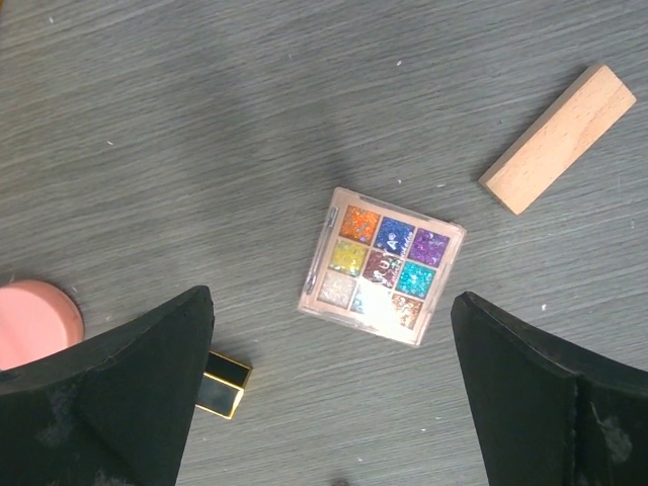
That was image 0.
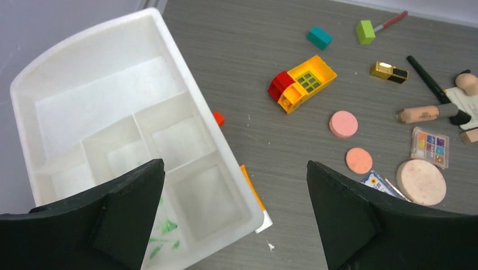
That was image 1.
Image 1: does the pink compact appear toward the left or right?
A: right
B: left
A: right
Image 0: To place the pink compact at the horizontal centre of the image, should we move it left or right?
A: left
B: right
B: right
